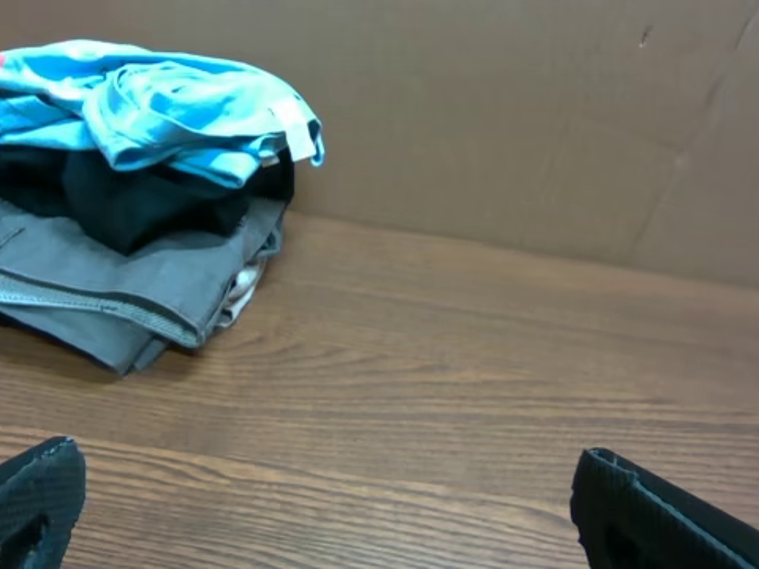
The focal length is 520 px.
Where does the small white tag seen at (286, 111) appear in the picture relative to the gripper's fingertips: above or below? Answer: Above.
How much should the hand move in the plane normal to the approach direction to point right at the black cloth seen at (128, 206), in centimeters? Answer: Left by 12.9 cm, down by 2.6 cm.
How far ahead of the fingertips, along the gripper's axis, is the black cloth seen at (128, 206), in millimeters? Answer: About 245 mm.
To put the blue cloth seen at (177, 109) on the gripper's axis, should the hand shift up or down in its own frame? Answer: Up.
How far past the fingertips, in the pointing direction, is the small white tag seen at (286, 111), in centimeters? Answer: About 32.9 cm.
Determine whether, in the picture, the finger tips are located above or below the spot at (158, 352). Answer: Below.
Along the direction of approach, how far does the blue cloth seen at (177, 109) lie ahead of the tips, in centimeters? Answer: About 28.2 cm.
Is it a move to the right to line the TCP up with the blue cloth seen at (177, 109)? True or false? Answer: False.
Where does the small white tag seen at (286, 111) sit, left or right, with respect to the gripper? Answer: Left.
